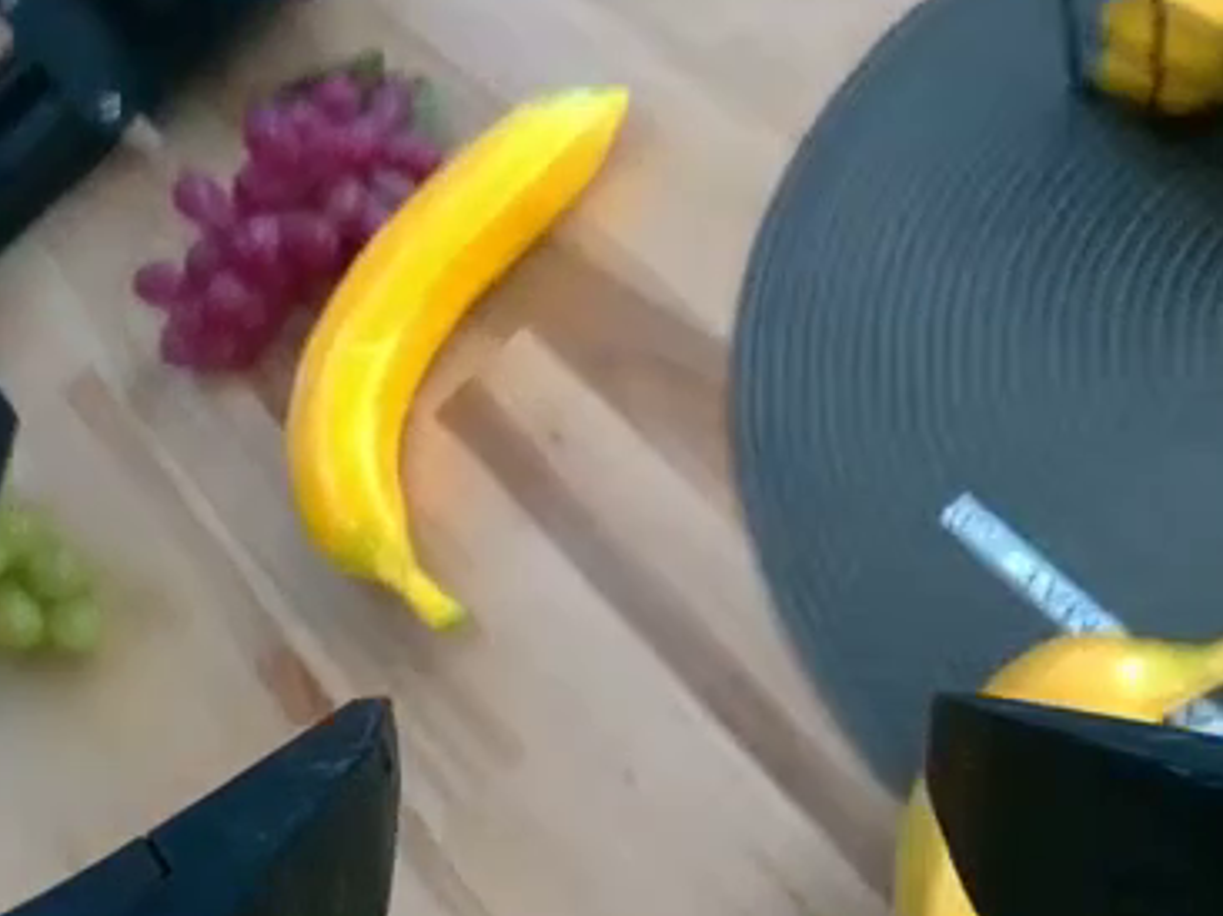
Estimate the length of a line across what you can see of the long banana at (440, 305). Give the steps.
Real span ≈ 16.3 cm
Edges: (355, 573), (501, 118)
Span in the image = √((501 − 355)² + (573 − 118)²) = 478 px
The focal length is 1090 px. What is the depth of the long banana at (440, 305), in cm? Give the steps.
Distance from the camera = focal length × real span ÷ span in the image = 1090 × 16.3 ÷ 478 = 37.2 cm
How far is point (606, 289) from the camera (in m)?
0.370
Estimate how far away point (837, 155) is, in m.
0.357
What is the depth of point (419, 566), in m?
0.361
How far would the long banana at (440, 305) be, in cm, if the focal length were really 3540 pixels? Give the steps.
Distance from the camera = focal length × real span ÷ span in the image = 3540 × 16.3 ÷ 478 = 120.7 cm
